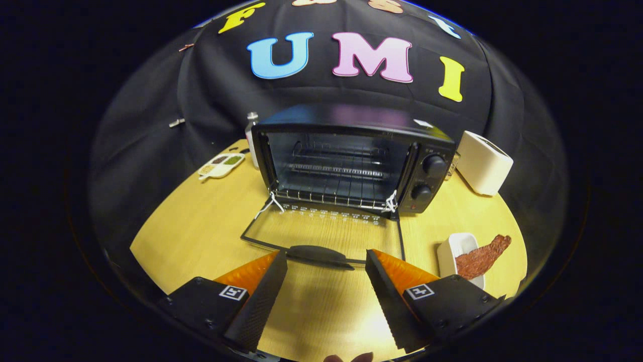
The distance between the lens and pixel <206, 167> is 48.1 cm.
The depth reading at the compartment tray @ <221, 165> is 47.7 cm.
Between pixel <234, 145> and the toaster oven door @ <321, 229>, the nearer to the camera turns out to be the toaster oven door @ <321, 229>.
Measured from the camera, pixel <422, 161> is 22.2 cm away.
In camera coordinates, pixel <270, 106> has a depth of 67.5 cm.
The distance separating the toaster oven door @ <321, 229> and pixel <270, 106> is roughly 71.1 cm.
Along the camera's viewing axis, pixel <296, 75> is 55.8 cm out.
